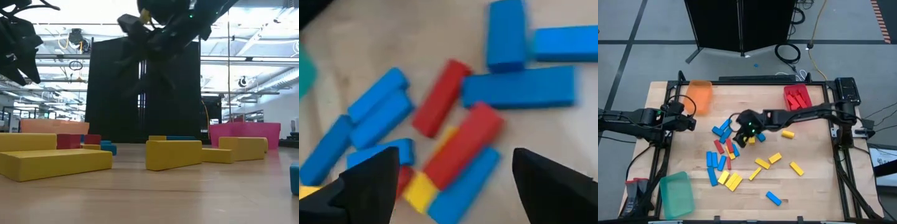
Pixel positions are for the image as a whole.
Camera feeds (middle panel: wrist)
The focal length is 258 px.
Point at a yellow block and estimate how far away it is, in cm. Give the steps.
Position in the image: (421, 191)
Edge pixels: (408, 184), (433, 200)
Span in the image = √((433 - 408)² + (200 - 184)²) = 30 px
True span ≈ 2.6 cm
Depth = focal length · true span / span in the image = 258 · 2.6 / 30 = 22.4 cm
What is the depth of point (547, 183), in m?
0.08
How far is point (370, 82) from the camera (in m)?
0.31
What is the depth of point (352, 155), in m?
0.27
